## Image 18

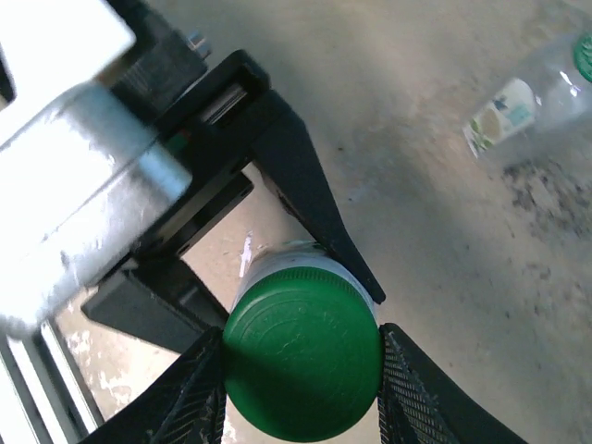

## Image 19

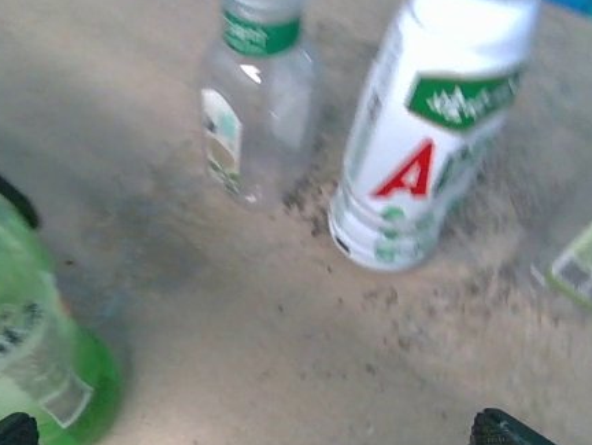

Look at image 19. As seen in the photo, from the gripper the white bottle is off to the right.
